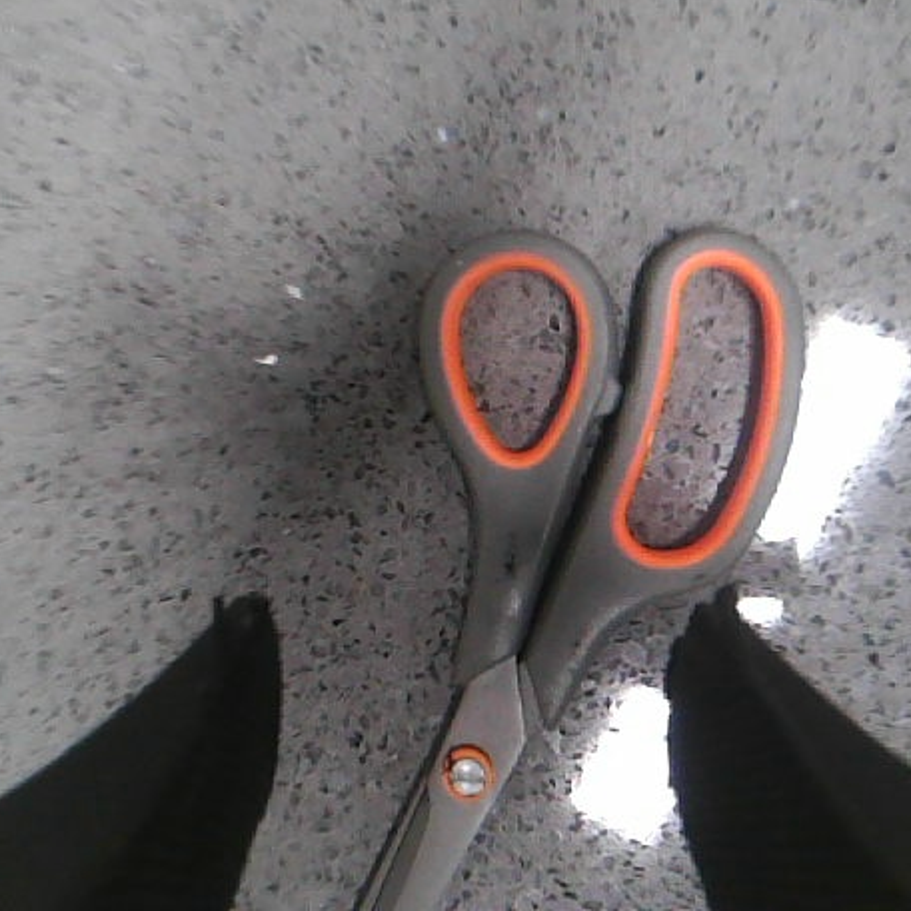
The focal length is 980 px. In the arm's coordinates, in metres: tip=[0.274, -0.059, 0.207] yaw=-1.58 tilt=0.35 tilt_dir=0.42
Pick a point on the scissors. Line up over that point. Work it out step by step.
Scissors: pixel (610, 422)
Where the gripper would land: (528, 540)
Error right in the image ≈ 0.016 m
Error up in the image ≈ 0.024 m
Image right, in the arm's axes = (cos(yaw), sin(yaw)) = (cos(-1.58), sin(-1.58)) = (-0.009, -1.000)
Image up, in the arm's axes = (-sin(yaw), cos(yaw)) = (1.000, -0.009)
Move = error right × image right + error up × image up = 0.016 × (-0.009, -1.000) + 0.024 × (1.000, -0.009) = (0.024, -0.016) m
New position = tip + move = (0.274, -0.059) + (0.024, -0.016) = (0.298, -0.075) m
Length of the move = √(0.024² + (-0.016)²) = 0.029 m
Already lined up (within 0.02 m)? 0.029 ≥ 0.02, so no
